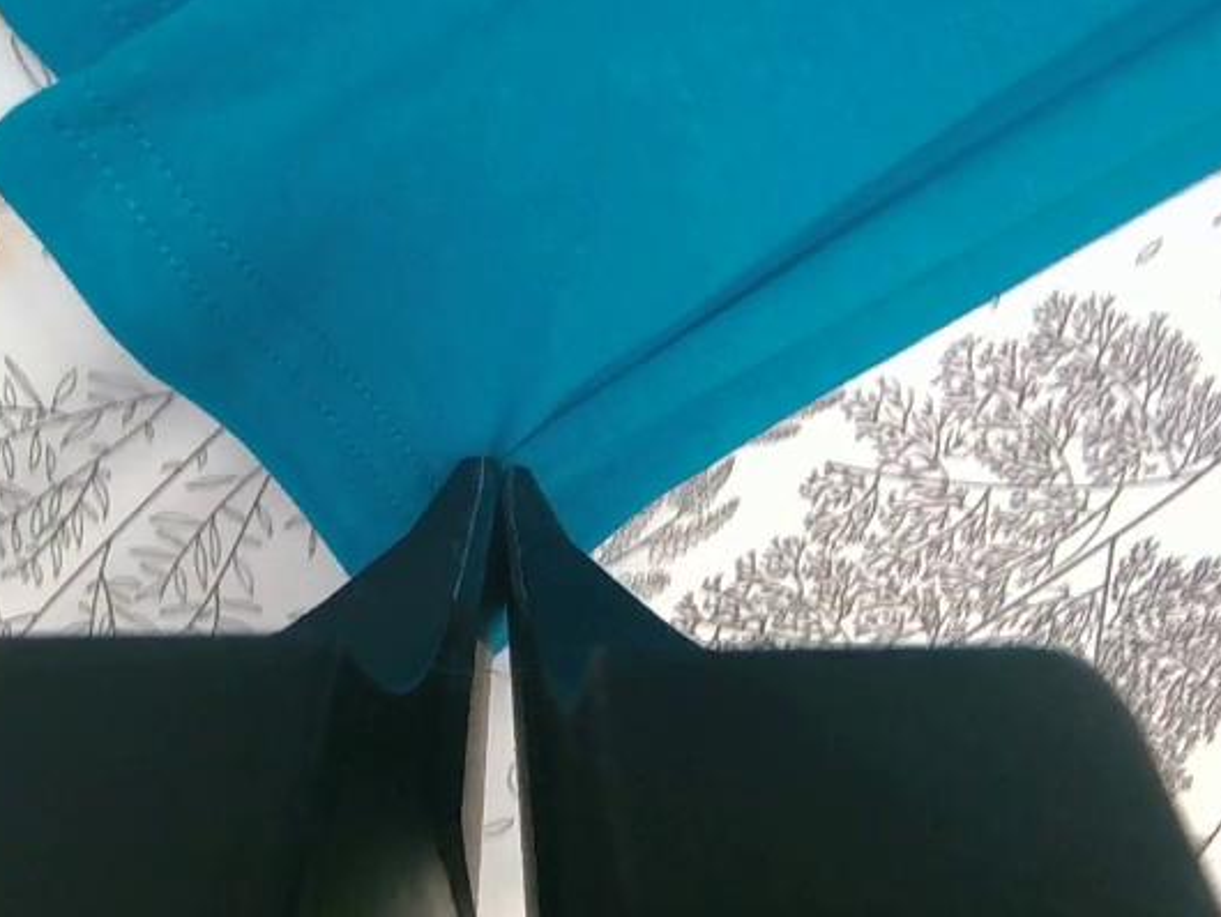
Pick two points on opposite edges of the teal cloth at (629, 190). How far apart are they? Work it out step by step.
Real size ≈ 18.3 cm
Edge pixels: (1, 190), (1176, 190)
Size in the image = 1176 − 1 = 1175 px
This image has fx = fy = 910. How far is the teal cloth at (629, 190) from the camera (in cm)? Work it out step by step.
Depth = focal length × real size ÷ size in the image = 910 × 18.3 ÷ 1175 = 14.2 cm
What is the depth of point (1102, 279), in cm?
14.6
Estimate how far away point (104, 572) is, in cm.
15.7
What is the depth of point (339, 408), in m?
0.145
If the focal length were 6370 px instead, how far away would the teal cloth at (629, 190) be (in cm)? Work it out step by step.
Depth = focal length × real size ÷ size in the image = 6370 × 18.3 ÷ 1175 = 99.2 cm
